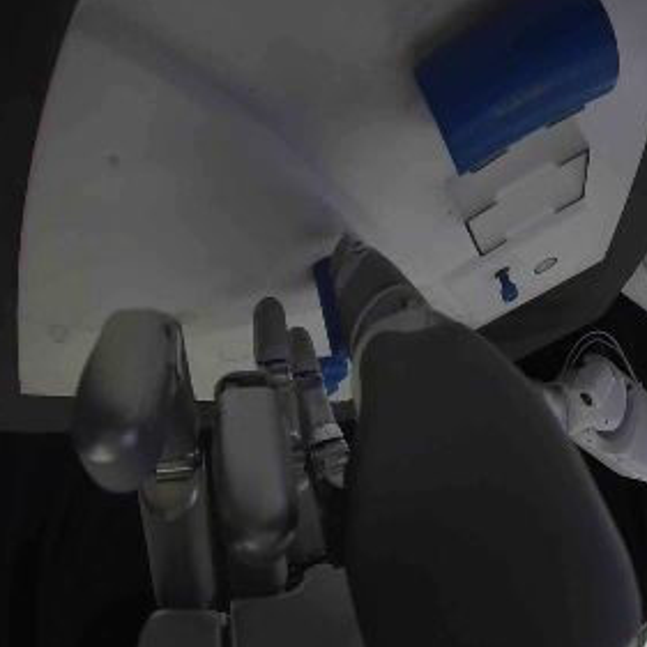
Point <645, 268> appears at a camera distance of 101.5 cm.
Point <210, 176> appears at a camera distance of 9.3 cm.
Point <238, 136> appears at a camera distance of 8.6 cm.
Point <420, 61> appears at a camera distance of 8.4 cm.
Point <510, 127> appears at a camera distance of 7.5 cm.
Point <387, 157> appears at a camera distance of 11.5 cm.
